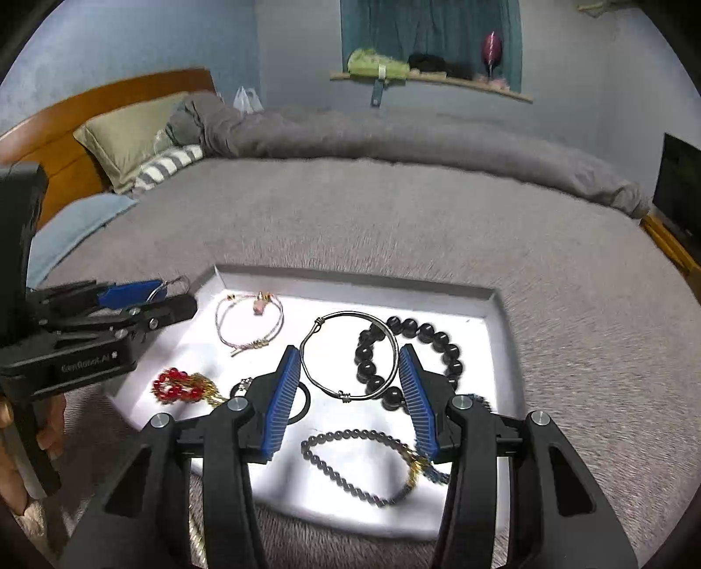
Query: depth of point (523, 341)
Round it.
Result: 20 cm
Query: How much distance lies between point (257, 476) and point (428, 132), point to point? Round it.
Result: 76 cm
Query: Which of point (334, 230) or point (257, 476) is the shorter distance from the camera?
Result: point (257, 476)
Query: How far is point (136, 267) from me, looking through this camera? Round it.
Result: 34 cm
Query: In this picture, how far from the camera is point (316, 302)? Round it.
Result: 26 cm
Query: Where along the depth axis is point (319, 216), counting from the camera? Round it.
Result: 42 cm
Query: How far off is point (428, 132) from whoever took this picture? Round it.
Result: 60 cm
